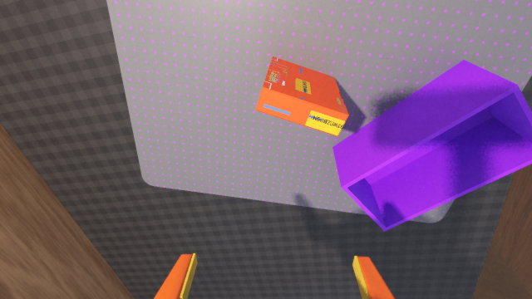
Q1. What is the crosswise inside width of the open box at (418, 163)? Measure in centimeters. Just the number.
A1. 5.5

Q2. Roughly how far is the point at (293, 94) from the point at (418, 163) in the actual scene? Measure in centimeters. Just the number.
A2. 15.9

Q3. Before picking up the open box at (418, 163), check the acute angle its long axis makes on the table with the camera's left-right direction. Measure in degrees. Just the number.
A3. 44

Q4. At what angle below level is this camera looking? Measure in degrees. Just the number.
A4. 58

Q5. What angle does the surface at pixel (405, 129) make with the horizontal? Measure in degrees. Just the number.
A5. 90

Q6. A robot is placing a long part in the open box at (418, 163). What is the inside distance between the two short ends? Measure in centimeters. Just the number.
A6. 11.6

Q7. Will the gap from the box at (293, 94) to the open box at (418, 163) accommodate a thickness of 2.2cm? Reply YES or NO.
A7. YES

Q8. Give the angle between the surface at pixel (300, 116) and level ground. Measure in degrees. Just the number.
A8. 0

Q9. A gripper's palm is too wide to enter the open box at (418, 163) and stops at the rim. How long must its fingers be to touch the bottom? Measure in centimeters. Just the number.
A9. 5.7

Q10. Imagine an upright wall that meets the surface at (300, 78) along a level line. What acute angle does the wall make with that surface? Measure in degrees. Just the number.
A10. 0

